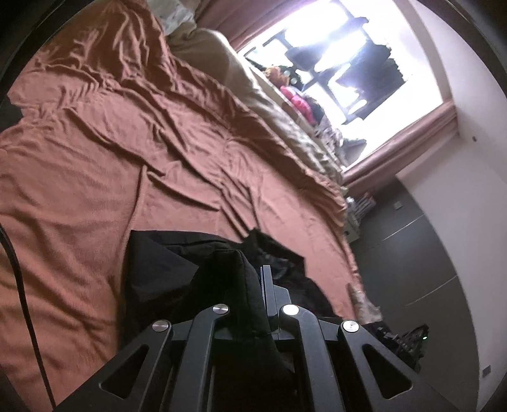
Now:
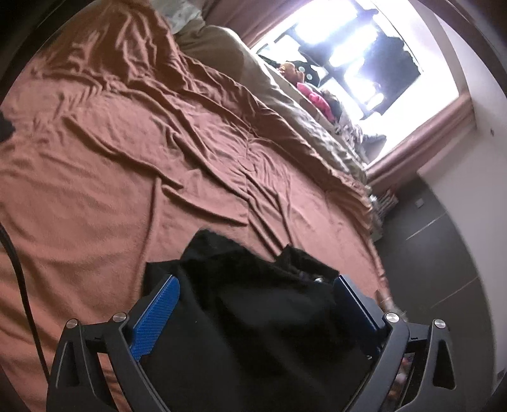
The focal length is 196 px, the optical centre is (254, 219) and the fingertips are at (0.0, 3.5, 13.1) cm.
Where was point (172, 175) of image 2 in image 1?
[156, 164]
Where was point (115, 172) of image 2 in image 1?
[109, 158]
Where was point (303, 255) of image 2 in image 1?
[269, 240]
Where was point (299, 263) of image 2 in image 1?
[266, 246]
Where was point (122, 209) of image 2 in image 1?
[114, 188]
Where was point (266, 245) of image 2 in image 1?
[235, 228]
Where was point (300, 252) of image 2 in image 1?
[266, 237]
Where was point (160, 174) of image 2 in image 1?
[146, 163]
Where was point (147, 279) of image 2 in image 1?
[131, 242]
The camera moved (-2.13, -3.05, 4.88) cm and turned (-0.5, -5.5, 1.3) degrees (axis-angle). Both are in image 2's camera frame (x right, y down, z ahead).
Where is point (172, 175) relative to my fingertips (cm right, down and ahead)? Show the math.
Match in image 1: (156, 164)
Lens distortion: too large to triangulate
Depth ≈ 28.5 cm
Right of the camera ≈ -12.9 cm
Down from the camera ≈ -7.0 cm
From the fingertips = (right, down, depth) - fingertips = (-12.9, -7.0, 28.5) - (0.0, 3.5, 13.1) = (-12.9, -10.5, 15.4) cm
Between the fingers? no
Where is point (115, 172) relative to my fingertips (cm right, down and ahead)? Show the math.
Match in image 1: (109, 158)
Lens distortion: too large to triangulate
Depth ≈ 21.1 cm
Right of the camera ≈ -19.0 cm
Down from the camera ≈ -6.4 cm
From the fingertips = (right, down, depth) - fingertips = (-19.0, -6.4, 21.1) - (0.0, 3.5, 13.1) = (-19.0, -9.9, 8.0) cm
Between the fingers? no
